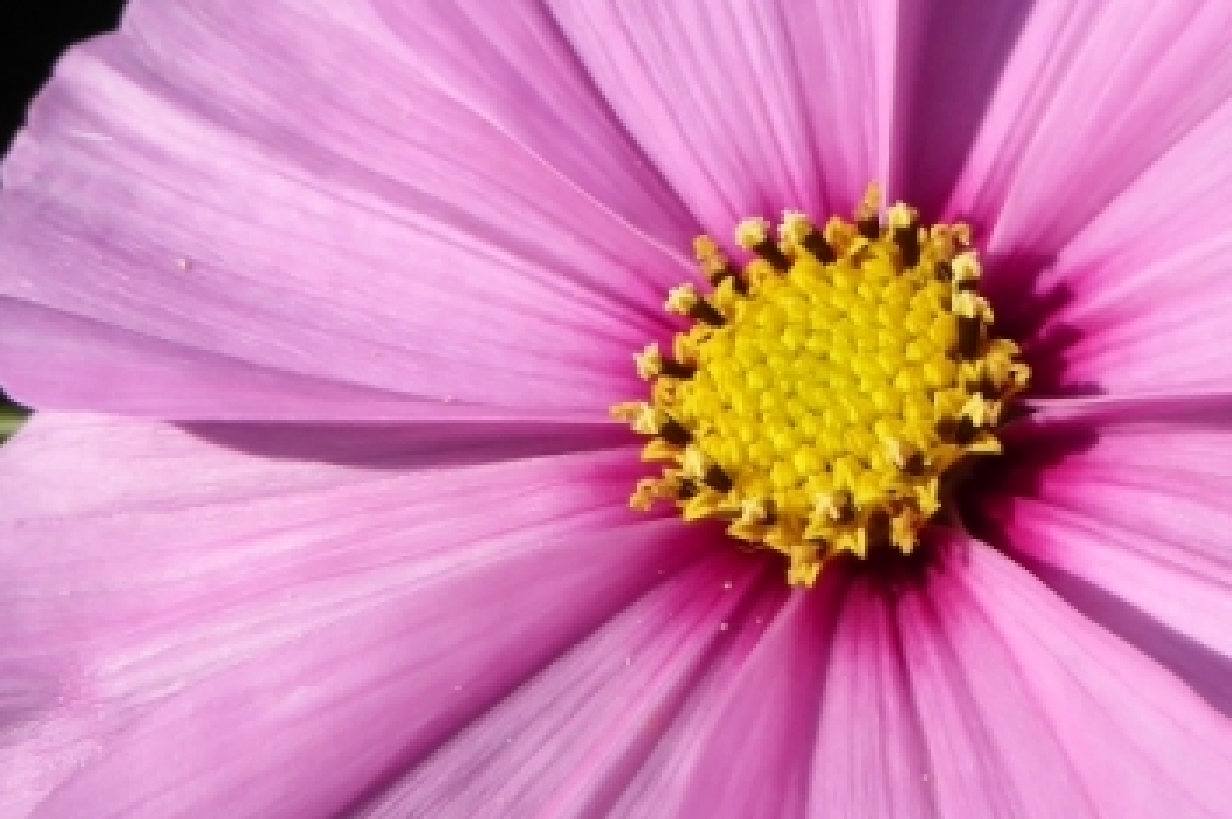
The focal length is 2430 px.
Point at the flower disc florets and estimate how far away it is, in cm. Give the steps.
Location: (824, 383)
Edges: (645, 509), (978, 274)
Apparent span = √((978 - 645)² + (509 - 274)²) = 408 px
Actual span ≈ 1.6 cm
Distance = focal length · actual span / apparent span = 2430 · 1.6 / 408 = 9.5 cm
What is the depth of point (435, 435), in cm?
9.4
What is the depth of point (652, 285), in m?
0.099
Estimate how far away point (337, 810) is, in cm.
8.0
